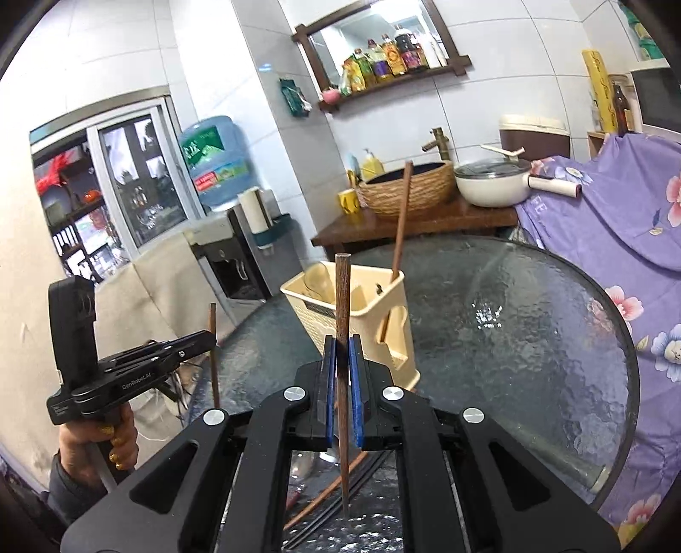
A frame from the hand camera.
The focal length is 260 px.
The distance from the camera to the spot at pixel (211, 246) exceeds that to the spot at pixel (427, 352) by 734 mm.
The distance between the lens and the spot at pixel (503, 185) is 640 mm.
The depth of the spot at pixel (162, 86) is 871 mm.
